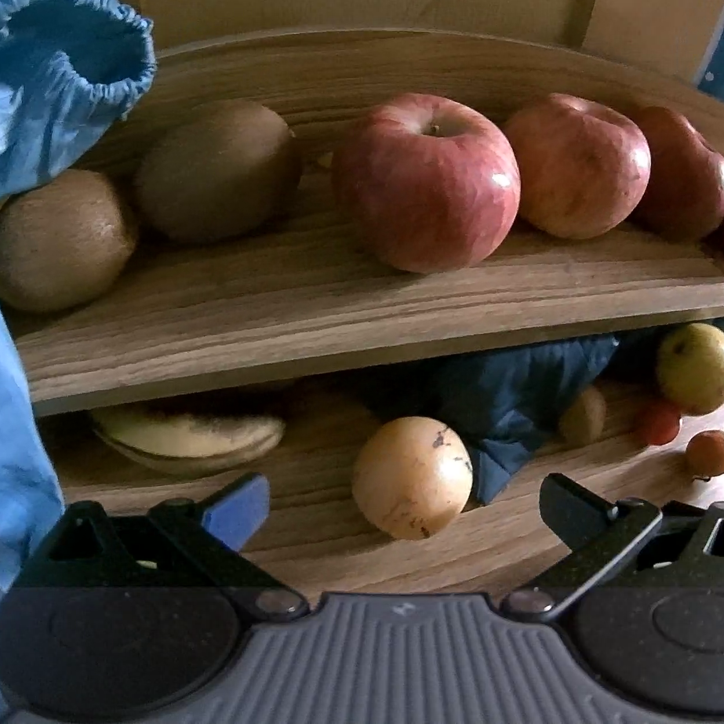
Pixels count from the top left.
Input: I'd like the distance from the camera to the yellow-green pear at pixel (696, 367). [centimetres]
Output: It's about 18.6 centimetres away.
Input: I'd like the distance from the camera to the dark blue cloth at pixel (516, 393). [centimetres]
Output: It's about 18.2 centimetres away.
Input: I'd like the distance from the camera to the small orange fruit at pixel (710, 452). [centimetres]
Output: It's about 18.5 centimetres away.
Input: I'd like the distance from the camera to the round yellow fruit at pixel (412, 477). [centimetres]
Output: It's about 15.6 centimetres away.
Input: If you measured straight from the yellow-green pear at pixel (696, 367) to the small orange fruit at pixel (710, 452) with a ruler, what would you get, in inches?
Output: Best guess: 1.8 inches.
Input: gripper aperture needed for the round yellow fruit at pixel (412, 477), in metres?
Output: My estimate is 0.045 metres.
